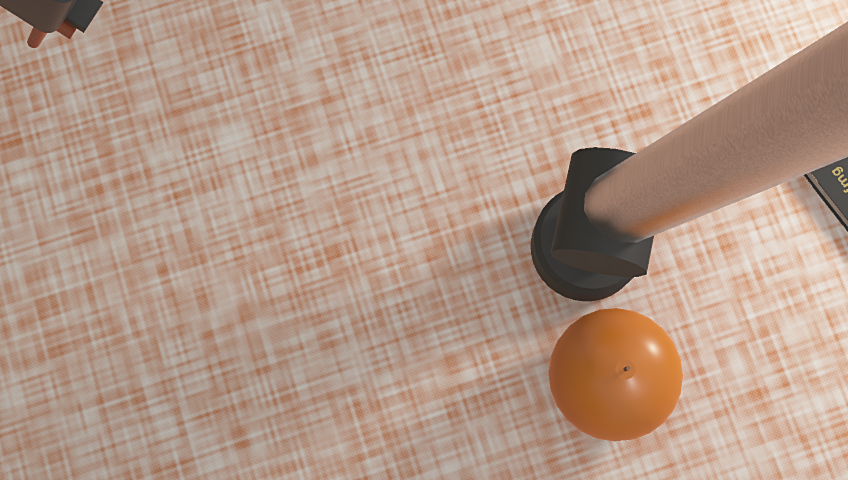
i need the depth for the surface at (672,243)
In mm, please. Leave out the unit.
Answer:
739
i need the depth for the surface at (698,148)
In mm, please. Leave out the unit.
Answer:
464
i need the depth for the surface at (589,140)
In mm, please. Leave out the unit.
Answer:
755
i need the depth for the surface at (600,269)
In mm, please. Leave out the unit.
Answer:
643
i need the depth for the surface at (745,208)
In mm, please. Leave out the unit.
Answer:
744
